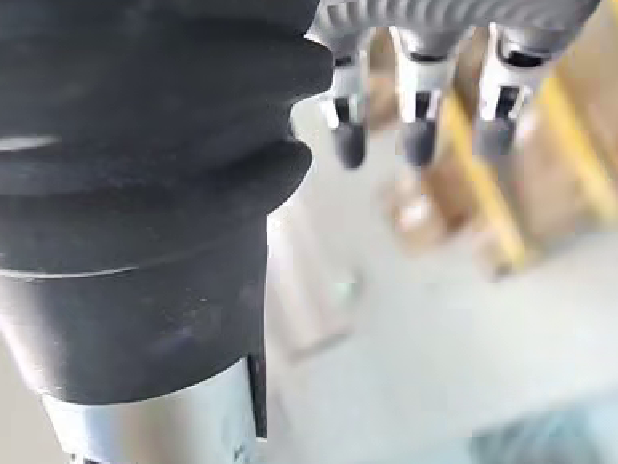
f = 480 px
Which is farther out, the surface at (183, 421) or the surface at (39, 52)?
The surface at (183, 421), it's more distant.
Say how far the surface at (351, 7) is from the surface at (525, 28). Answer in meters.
Close to 0.046 meters.
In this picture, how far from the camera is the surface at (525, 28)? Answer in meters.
The depth is 0.119 meters.
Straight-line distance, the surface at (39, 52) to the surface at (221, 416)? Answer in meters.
I'd say 0.061 meters.
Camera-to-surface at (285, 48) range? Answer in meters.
Somewhere near 0.060 meters.
